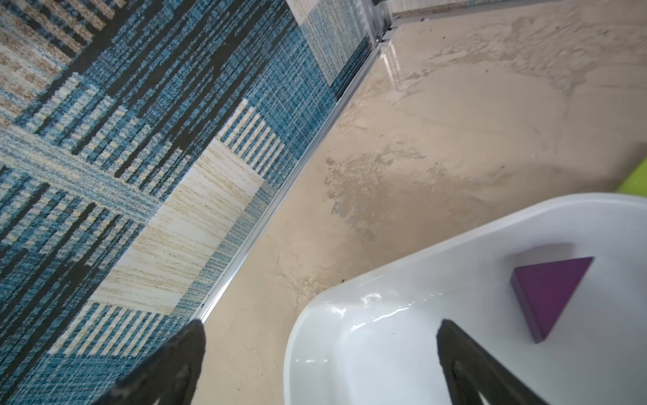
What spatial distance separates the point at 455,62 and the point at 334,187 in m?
0.222

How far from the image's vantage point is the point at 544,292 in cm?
15.1

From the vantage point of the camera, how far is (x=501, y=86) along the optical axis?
0.266m

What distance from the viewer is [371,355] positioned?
207 mm

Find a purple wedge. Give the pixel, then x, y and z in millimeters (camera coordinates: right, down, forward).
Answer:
(550,297), at (142, 55, 148)

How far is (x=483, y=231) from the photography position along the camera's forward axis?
0.500 ft

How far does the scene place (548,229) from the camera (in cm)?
15.2

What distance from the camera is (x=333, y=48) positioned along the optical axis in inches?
17.25

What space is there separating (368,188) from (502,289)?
0.158 meters

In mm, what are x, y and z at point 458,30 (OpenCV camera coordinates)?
(192, -229, 340)

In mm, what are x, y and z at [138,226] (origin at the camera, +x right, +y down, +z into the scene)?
(-245, 29, 311)

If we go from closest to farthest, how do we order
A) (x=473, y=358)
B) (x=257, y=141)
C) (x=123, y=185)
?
(x=473, y=358) < (x=123, y=185) < (x=257, y=141)

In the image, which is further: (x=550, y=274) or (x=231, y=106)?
(x=231, y=106)

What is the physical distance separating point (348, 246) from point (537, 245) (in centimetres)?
16.0

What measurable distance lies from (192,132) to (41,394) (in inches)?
13.97

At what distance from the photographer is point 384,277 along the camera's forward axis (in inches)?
6.67

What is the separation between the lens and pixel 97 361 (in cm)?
32.3

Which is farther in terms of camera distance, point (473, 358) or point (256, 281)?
point (256, 281)
